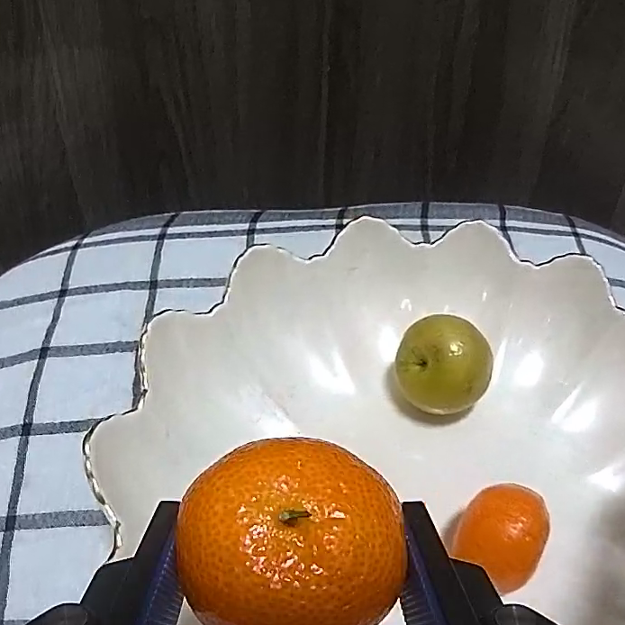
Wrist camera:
Query: As the camera sees it, on which side, right or left, is the small orange at pixel column 288, row 535 free to be touched without a sideways swipe also catching the green fruit at pixel column 443, row 357? Format: JSON
Result: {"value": "left"}
Query: The arm sets a ruler down so it separates the small orange at pixel column 288, row 535 from the green fruit at pixel column 443, row 357. Which side of the ruler is the green fruit at pixel column 443, row 357 on in the image, left or right? Format: JSON
Result: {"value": "right"}
Query: Which side of the image centre has room free of the white scalloped bowl at pixel column 589, row 413, left or right? Format: JSON
Result: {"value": "left"}
Query: Towing the small orange at pixel column 288, row 535 and the green fruit at pixel column 443, row 357 away from the lens together, is the green fruit at pixel column 443, row 357 the trailing one? Format: JSON
Result: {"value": "no"}
